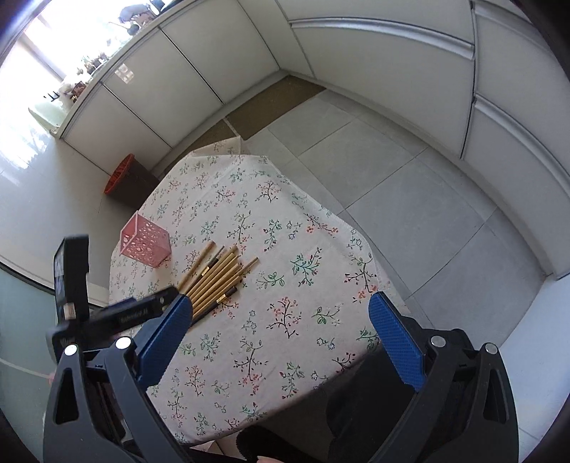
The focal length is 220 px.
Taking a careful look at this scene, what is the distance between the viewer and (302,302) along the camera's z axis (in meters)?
0.277

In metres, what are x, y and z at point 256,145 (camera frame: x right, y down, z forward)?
(-0.107, -0.391, 0.897)

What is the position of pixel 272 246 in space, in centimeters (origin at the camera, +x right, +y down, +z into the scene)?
(-1.3, 1.6, 33.4)

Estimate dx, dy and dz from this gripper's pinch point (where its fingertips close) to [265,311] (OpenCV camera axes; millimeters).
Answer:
(-23, 69, 166)

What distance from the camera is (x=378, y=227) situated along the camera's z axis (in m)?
0.534

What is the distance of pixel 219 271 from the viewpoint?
355 mm

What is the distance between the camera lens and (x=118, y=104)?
2.473ft

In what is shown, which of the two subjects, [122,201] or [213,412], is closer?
[213,412]

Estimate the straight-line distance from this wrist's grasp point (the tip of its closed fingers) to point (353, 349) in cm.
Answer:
16.1

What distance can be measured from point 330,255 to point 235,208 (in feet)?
0.677

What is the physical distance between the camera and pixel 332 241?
0.984ft

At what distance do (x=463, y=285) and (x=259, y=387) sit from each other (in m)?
0.489

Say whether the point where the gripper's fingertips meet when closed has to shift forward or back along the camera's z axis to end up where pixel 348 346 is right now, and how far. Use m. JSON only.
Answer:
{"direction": "forward", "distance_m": 0.100}

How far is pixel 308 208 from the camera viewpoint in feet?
1.207

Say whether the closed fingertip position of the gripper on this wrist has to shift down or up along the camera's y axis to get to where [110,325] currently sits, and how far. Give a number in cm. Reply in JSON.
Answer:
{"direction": "down", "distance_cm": 4.2}

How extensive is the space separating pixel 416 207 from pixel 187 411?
692 millimetres

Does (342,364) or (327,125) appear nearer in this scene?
(342,364)

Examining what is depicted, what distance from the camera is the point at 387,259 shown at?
49.2 cm

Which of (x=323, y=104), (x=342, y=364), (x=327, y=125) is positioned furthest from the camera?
(x=323, y=104)

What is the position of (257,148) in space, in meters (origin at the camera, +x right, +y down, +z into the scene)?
(-0.102, -0.372, 0.885)

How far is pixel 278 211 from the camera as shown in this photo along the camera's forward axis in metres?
0.356

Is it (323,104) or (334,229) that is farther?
(323,104)

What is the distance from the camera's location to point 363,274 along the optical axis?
0.851 ft

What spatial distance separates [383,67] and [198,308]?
0.733m

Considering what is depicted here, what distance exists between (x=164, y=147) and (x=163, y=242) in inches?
37.82

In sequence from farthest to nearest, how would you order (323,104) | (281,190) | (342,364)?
(323,104)
(281,190)
(342,364)

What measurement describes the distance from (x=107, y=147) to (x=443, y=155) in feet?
5.108
